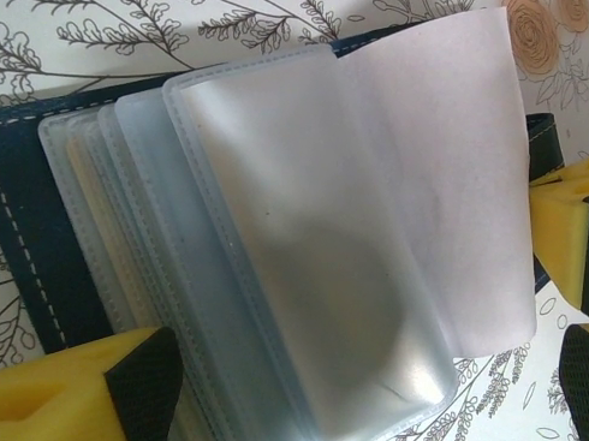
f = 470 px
- How far sideways, vertically and forward or back is the dark navy fabric card holder seen at column 21, row 212 from the tool tip?
A) left: 7.1 centimetres, then down: 2.4 centimetres, then forward: 1.2 centimetres B) right: 7.1 centimetres, then down: 2.4 centimetres, then forward: 1.2 centimetres C) right: 7.1 centimetres, then up: 2.4 centimetres, then forward: 1.2 centimetres D) left: 7.1 centimetres, then up: 2.4 centimetres, then forward: 1.2 centimetres
- D
